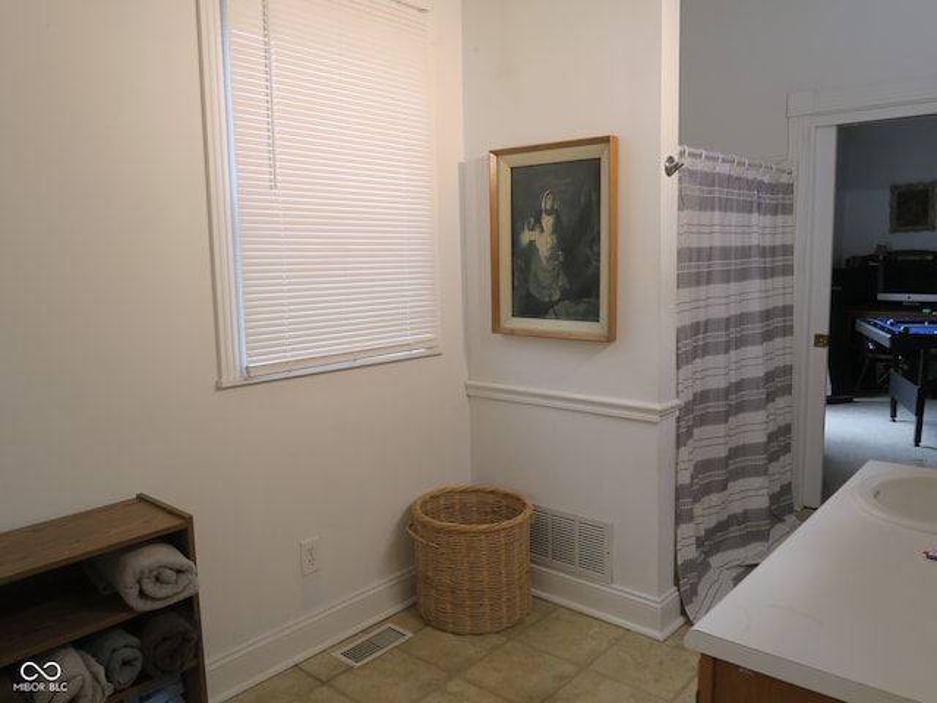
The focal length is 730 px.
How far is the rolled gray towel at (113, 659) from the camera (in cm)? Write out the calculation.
Endpoints: (96, 634), (132, 684)
Real span ≈ 14.0 cm
Span in the image = √((132 - 96)² + (684 - 634)²) = 62 px
Depth = focal length × real span / span in the image = 730 × 14.0 / 62 = 164.8 cm
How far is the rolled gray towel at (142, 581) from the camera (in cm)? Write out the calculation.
Endpoints: (96, 586), (194, 563)
Real span ≈ 23.2 cm
Span in the image = √((194 - 96)² + (586 - 563)²) = 101 px
Depth = focal length × real span / span in the image = 730 × 23.2 / 101 = 167.7 cm
